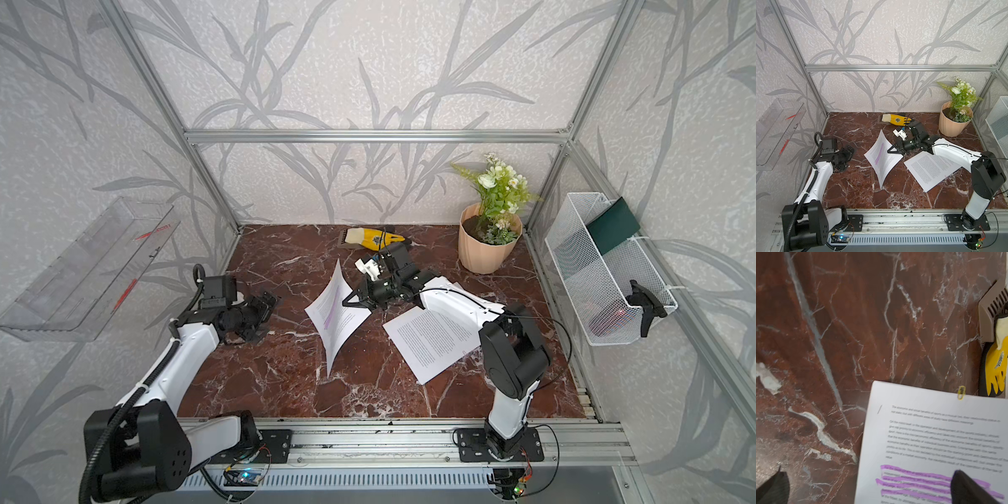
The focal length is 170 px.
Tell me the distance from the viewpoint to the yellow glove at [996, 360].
Approximately 15.0 inches.
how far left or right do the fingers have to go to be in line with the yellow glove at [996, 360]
Something like 11.5 inches right.
